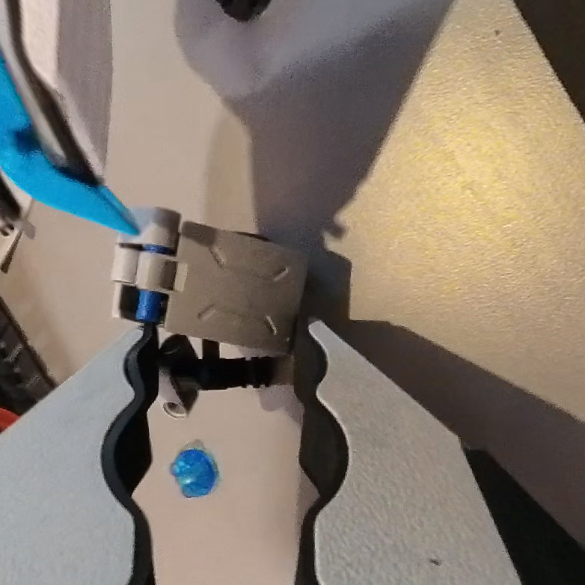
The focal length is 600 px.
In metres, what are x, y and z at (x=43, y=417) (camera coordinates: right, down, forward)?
(-0.042, 0.021, 0.094)

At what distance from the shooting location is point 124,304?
0.13m

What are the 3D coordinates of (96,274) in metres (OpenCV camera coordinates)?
(-0.067, -0.004, 0.201)

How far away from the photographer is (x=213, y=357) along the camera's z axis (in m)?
0.15

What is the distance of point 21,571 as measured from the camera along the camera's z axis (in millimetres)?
66

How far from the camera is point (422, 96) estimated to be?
15.2 cm

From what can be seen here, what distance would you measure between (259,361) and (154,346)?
4.0cm

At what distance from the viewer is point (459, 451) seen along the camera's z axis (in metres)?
0.09

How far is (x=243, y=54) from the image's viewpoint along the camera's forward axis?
0.565 feet

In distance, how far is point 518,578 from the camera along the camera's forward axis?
0.07m

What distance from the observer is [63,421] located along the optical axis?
9.4 cm
